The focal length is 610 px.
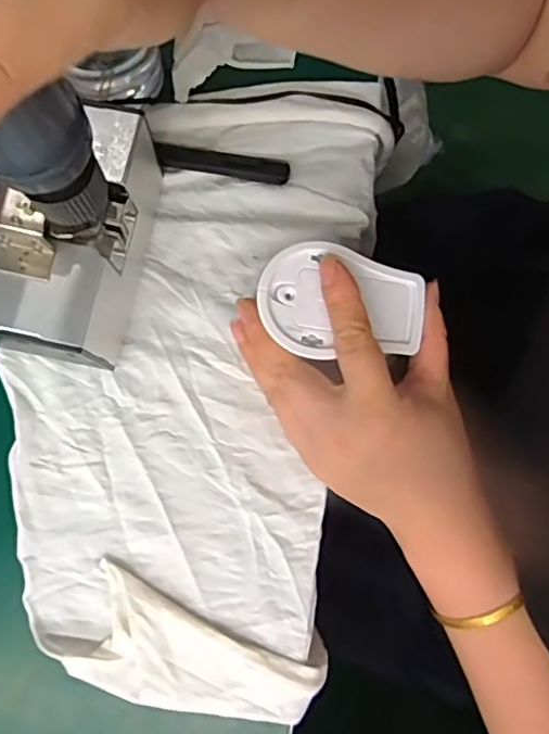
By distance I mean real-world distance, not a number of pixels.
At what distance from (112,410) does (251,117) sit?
19.9 centimetres

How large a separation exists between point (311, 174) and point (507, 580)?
0.254 m

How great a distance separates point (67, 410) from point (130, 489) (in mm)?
59

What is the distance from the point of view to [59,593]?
348mm

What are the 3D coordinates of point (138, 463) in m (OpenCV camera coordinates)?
(-0.079, 0.055, 0.358)

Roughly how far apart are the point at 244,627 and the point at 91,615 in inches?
3.37

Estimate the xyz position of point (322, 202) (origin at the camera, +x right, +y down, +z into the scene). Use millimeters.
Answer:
(30, -102, 378)

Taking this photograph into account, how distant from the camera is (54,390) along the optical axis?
0.358 metres

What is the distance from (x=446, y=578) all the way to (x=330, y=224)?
21.3 cm

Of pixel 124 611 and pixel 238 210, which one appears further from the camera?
pixel 238 210

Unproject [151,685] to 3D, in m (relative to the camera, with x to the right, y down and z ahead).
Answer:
(-0.066, 0.169, 0.335)

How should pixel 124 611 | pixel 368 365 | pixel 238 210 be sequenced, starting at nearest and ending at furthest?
pixel 368 365
pixel 124 611
pixel 238 210

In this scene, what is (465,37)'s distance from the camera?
0.265 m

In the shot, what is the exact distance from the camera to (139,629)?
340 mm

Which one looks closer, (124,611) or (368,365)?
(368,365)

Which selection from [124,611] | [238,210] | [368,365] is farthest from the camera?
[238,210]

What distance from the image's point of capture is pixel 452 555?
0.329 meters

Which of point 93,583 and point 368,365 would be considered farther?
point 93,583

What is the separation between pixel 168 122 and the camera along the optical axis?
0.372 metres

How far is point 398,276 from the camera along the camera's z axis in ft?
1.085

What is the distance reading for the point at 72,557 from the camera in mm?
350

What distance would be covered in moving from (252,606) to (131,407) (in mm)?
132

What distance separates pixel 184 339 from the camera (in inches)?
14.52
